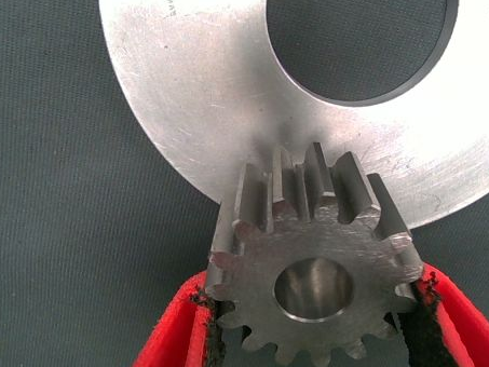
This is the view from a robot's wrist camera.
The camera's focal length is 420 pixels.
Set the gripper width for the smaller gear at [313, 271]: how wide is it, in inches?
~1.5 inches
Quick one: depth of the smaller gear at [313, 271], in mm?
~85 millimeters
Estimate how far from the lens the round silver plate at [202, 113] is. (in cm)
~11.6 centimeters
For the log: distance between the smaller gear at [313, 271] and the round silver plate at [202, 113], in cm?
~5.5 centimeters
